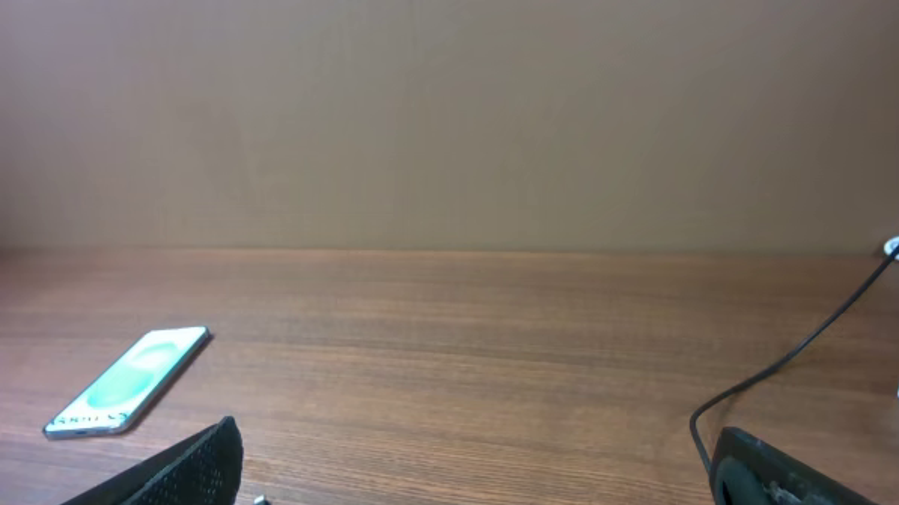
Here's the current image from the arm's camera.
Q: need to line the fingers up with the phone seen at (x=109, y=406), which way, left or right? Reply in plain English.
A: Horizontally, the phone seen at (x=109, y=406) is offset from the gripper to the left.
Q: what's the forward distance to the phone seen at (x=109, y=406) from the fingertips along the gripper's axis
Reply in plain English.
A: In the pointing direction, the distance still to close between the jaws and the phone seen at (x=109, y=406) is 24.3 cm.
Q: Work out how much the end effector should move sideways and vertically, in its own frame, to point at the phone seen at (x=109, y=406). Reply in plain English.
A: To line the gripper up with the phone seen at (x=109, y=406) in its own frame, it should move 30.6 cm left and 19.7 cm down.
